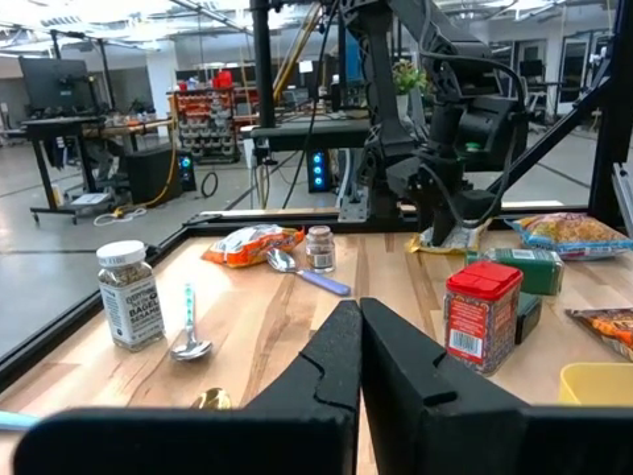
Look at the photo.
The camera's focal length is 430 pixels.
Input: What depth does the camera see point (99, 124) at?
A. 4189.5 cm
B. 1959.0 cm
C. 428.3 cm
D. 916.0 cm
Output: C
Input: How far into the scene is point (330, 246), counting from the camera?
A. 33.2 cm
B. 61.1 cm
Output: B
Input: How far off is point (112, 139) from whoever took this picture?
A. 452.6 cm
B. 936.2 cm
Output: A
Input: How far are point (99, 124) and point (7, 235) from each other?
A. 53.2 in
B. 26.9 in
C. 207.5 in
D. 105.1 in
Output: A
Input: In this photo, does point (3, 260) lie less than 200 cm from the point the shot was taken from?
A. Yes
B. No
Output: B
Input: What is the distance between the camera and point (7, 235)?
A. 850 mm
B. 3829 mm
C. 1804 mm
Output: B
